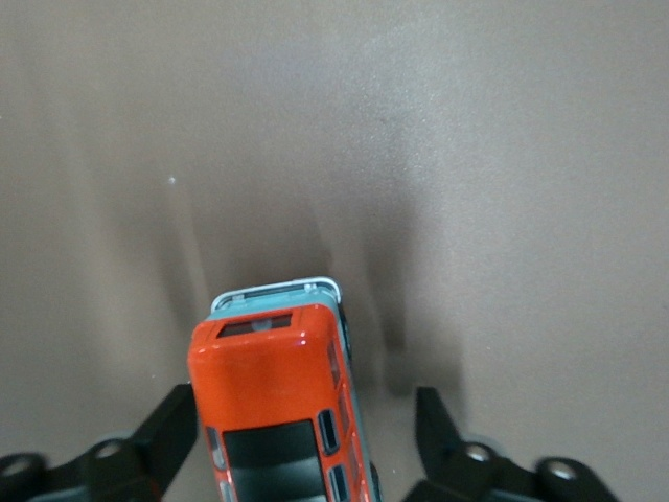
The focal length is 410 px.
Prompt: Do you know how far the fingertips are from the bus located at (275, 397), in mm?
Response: I estimate 52 mm.

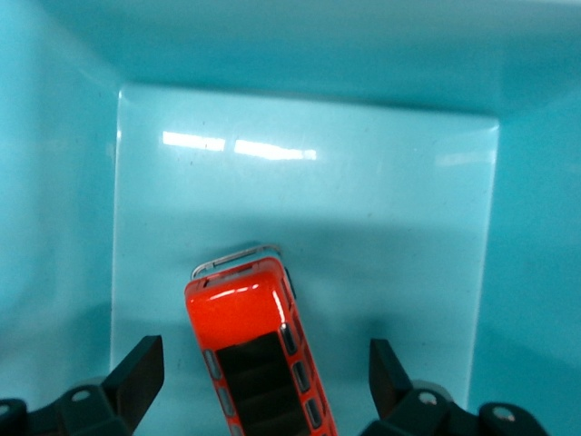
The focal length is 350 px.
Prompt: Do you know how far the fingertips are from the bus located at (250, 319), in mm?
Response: I estimate 24 mm.

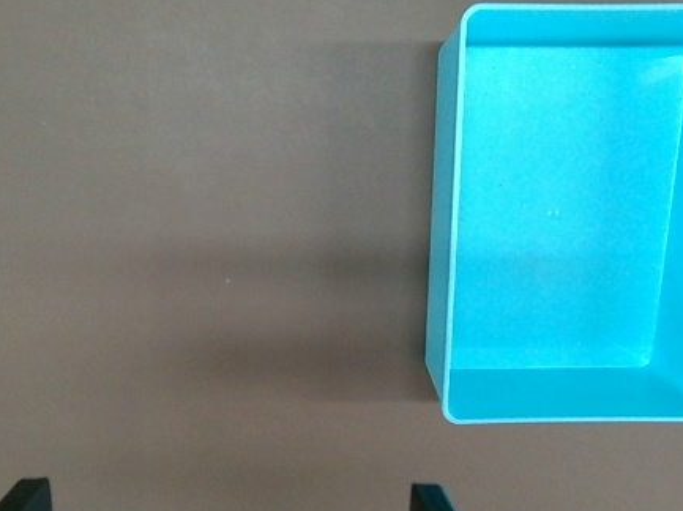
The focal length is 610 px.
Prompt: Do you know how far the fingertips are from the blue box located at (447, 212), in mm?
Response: I estimate 376 mm.

